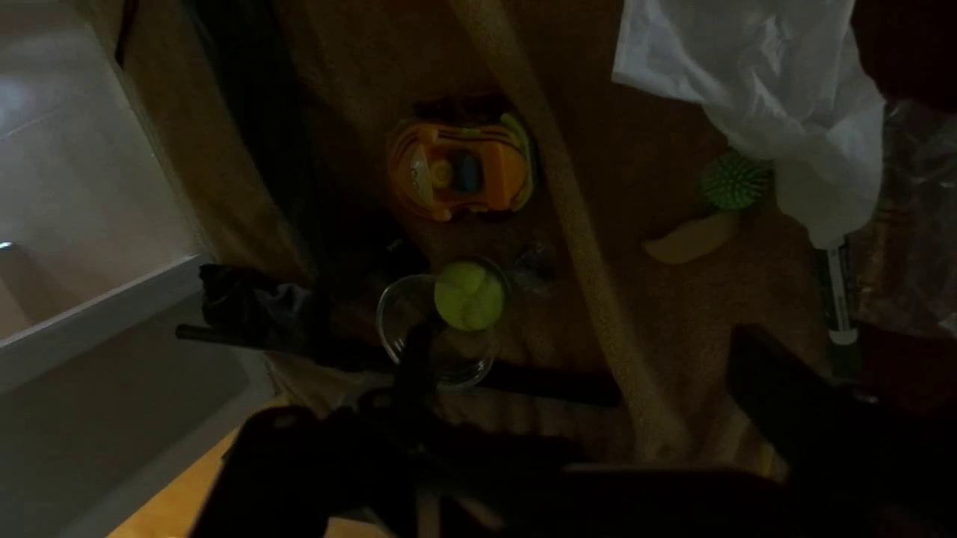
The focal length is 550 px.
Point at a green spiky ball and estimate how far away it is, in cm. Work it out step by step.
Location: (736, 181)
Endpoints: (703, 170), (763, 194)
Size in the image = √((763 − 703)² + (194 − 170)²) = 65 px
Real size ≈ 4.0 cm
Depth = focal length × real size / size in the image = 550 × 4.0 / 65 = 33.8 cm
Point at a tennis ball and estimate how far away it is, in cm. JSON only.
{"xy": [470, 294], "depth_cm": 45.1}
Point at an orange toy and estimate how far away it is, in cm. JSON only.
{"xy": [463, 172], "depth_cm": 39.8}
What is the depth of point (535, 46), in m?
0.38
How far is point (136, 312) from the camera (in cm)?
138.5
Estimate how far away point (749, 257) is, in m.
0.39
